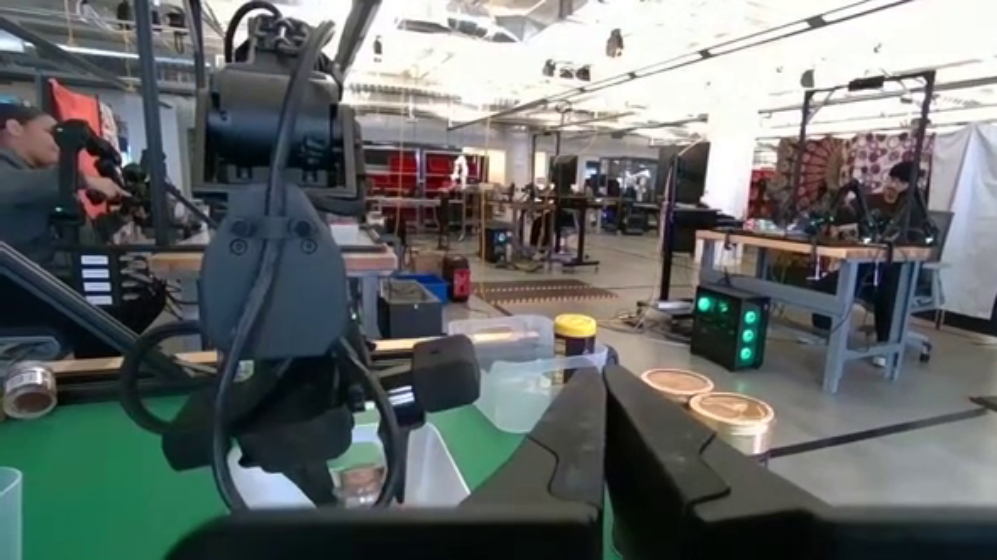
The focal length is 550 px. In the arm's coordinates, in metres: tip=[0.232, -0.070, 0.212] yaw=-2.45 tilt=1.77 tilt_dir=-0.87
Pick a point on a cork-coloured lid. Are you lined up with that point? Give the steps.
Cork-coloured lid: pixel (674, 381)
Where the gripper would land, going straight down: below the picture
Offset right in the picture ≈ 0.106 m
Offset up in the picture ≈ 0.329 m
Picture right, in the arm's axes = (cos(yaw), sin(yaw)) = (cos(-2.45), sin(-2.45)) = (-0.770, -0.638)
Picture up, in the arm's axes = (-sin(yaw), cos(yaw)) = (0.638, -0.770)
Move = offset right × picture right + offset up × picture up = 0.106 × (-0.770, -0.638) + 0.329 × (0.638, -0.770) = (0.128, -0.321) m
Target = tip + move = (0.232, -0.070) + (0.128, -0.321) = (0.360, -0.391) m
Length of the move = √(0.128² + (-0.321)²) = 0.346 m
Lined up (within 0.02 m)? 0.346 ≥ 0.02, so no
